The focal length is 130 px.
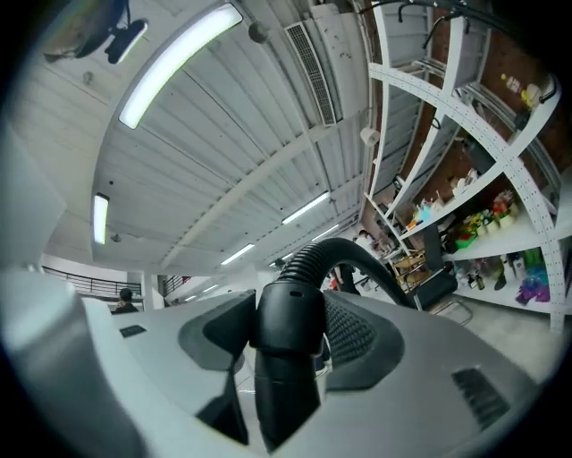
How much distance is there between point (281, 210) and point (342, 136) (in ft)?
7.104

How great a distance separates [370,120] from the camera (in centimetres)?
155.0

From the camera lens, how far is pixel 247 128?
4.884 ft

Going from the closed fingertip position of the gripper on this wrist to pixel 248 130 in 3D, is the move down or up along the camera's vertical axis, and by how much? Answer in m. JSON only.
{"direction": "up", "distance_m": 1.293}

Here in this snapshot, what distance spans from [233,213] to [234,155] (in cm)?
133.7

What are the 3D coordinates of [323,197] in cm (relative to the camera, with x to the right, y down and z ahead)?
(78.7, -61.3, 284.1)

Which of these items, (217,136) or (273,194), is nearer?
(217,136)

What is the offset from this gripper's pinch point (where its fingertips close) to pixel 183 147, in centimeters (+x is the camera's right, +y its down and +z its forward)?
(-128.9, -103.0, 119.2)

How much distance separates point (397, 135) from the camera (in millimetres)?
1047

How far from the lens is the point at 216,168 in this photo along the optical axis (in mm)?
1781

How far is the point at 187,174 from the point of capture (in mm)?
1624

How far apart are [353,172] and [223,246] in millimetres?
4180

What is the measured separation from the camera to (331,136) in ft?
6.799

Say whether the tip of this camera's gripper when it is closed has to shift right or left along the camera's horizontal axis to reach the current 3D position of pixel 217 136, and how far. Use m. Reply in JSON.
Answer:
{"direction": "left", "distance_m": 0.874}

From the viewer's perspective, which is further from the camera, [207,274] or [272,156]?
[207,274]

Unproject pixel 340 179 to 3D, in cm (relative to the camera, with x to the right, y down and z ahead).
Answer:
(140.0, -121.2, 331.7)

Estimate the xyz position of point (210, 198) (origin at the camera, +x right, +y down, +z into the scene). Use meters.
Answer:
(-1.353, -0.480, 2.161)

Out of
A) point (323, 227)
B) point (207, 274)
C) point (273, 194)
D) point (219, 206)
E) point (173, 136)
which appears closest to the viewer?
point (173, 136)

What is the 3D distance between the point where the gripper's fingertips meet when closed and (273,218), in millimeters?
3535

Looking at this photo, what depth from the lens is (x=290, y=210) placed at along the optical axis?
3.611 meters

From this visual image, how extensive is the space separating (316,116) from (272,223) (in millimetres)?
2744

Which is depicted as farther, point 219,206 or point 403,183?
point 219,206

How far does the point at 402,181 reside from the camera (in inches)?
52.20

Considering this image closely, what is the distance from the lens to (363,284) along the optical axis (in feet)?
13.040

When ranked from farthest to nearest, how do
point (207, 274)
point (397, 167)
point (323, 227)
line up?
1. point (323, 227)
2. point (207, 274)
3. point (397, 167)

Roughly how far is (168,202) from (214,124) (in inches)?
58.13

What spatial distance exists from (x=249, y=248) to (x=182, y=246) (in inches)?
63.65
